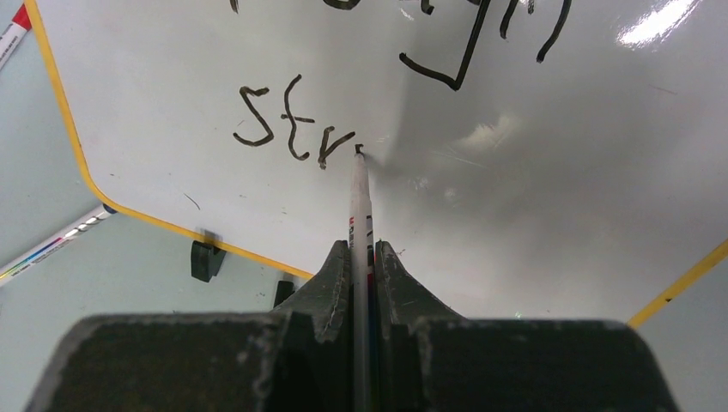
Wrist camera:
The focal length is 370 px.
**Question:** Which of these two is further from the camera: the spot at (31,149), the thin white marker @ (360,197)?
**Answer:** The spot at (31,149).

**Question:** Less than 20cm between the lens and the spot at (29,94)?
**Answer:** No.

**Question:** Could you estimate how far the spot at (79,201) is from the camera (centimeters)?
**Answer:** 27.4cm.

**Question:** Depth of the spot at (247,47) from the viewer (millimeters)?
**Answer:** 164mm.

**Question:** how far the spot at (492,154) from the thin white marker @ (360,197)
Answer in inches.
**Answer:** 2.5in.

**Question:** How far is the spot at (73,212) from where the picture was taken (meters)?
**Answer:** 0.272m.

